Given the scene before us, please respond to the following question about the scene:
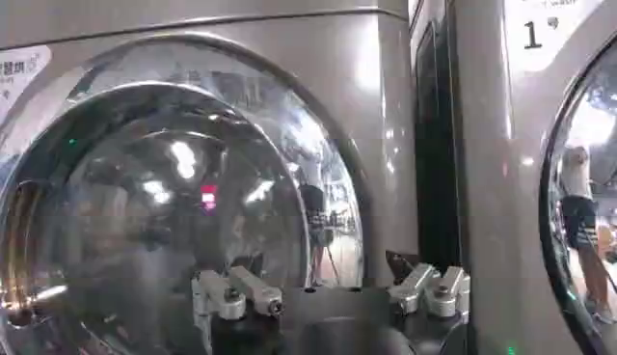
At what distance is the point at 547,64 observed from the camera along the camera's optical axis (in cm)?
42.8

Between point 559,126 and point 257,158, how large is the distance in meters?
0.417

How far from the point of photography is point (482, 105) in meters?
0.428

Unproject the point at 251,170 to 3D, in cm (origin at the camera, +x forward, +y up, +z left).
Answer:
(44.1, 1.7, 8.3)

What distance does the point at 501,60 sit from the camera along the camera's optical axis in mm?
430

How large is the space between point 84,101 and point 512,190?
600 mm

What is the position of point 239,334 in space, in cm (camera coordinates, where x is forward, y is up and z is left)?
(12.6, -6.1, 2.9)

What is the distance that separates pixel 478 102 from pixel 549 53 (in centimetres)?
12.1

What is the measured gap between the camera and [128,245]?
0.449 metres

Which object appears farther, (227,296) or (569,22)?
(569,22)

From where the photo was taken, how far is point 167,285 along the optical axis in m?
0.427

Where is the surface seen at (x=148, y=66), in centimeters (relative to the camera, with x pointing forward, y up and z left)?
(44.6, 16.6, 23.1)

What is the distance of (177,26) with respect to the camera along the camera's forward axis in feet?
1.495

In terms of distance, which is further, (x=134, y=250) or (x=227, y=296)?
(x=134, y=250)

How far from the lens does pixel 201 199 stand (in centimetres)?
43.7

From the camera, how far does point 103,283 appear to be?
456mm

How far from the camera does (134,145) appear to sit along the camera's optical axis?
46.5 cm

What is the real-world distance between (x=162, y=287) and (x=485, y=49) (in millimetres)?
554

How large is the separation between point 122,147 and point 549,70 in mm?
619

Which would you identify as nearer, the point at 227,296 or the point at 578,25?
the point at 227,296

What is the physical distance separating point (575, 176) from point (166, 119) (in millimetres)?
585
